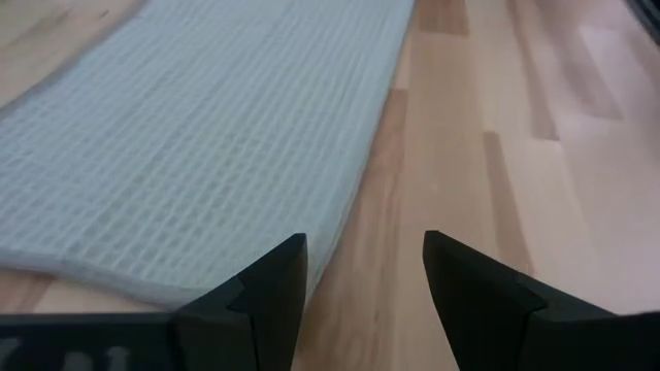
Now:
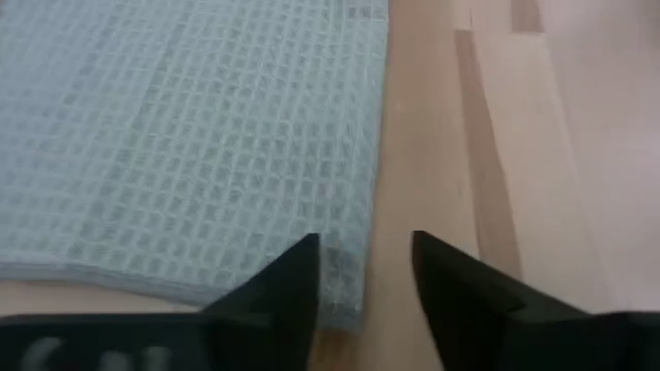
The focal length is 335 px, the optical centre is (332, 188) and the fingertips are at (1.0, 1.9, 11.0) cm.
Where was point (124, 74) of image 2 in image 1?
[158, 119]
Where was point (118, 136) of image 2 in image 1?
[139, 164]
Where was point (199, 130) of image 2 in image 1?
[208, 166]
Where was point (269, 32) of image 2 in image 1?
[285, 101]
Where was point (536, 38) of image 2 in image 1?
[554, 146]
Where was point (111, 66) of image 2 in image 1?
[150, 112]
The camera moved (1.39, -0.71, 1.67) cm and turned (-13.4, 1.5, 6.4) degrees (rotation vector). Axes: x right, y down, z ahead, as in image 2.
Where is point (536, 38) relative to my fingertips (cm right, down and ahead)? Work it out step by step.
Match in image 1: (554, 146)
Lens distortion: small
With the camera's turn undone = (554, 146) rotated by (13.4, -1.5, -6.4) degrees = (545, 38)
Shift in x = 545 - 536 = 9 px, too small to triangulate
Estimated depth ≈ 16.1 cm
Right of the camera = (x - centre x) * depth / focal length = (536 - 332) * 16.1 / 335 = 9.8 cm
Down from the camera = (y - centre y) * depth / focal length = (38 - 188) * 16.1 / 335 = -7.2 cm
Offset = (right, down, depth) - fingertips = (9.8, -7.2, 16.1) - (1.0, 1.9, 11.0) = (8.8, -9.1, 5.1) cm
Between the fingers? no
